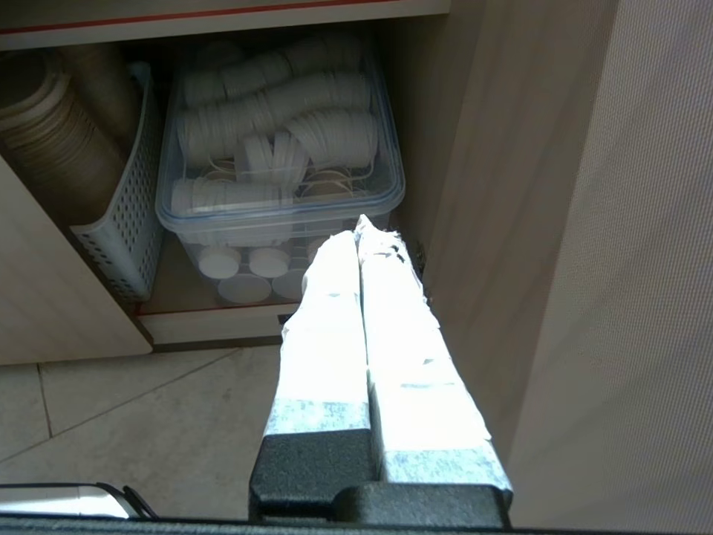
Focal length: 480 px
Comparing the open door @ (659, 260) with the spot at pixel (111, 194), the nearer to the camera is the open door @ (659, 260).
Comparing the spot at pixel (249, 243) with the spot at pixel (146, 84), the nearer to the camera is the spot at pixel (249, 243).
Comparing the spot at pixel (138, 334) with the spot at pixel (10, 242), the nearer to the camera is the spot at pixel (10, 242).
